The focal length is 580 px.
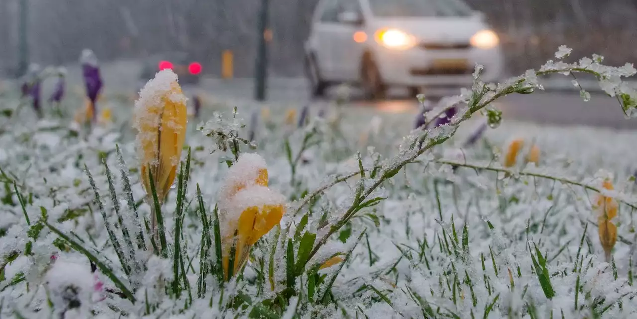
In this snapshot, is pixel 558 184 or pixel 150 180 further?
pixel 558 184

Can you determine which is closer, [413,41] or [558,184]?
[558,184]

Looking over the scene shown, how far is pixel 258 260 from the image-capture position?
950 millimetres

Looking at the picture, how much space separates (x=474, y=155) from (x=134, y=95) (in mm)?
5049

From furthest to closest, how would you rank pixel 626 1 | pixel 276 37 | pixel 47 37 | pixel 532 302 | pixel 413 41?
pixel 47 37, pixel 276 37, pixel 626 1, pixel 413 41, pixel 532 302

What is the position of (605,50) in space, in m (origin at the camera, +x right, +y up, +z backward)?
(9.83, 3.72, -19.80)

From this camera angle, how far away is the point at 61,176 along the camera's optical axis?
1.65 metres

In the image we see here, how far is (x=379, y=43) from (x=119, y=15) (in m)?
29.4

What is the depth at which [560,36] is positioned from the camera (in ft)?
67.6

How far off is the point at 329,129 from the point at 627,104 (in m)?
1.74

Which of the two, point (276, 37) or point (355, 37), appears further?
point (276, 37)

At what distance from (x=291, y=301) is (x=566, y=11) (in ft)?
80.1

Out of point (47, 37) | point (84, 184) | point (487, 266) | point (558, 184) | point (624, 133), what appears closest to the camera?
point (487, 266)

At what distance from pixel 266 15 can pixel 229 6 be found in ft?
70.7

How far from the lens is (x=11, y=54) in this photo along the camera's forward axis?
118 feet

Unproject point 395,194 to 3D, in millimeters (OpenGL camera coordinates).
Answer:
(264, -118, -1979)

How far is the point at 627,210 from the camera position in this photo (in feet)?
5.88

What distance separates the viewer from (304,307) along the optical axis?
2.85ft

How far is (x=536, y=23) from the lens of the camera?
22234 mm

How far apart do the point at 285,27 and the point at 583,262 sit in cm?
2638

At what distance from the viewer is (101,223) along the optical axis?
1214mm

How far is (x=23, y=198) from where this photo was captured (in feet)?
4.53

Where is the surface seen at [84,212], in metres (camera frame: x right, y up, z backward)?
(-0.49, -0.11, -1.22)
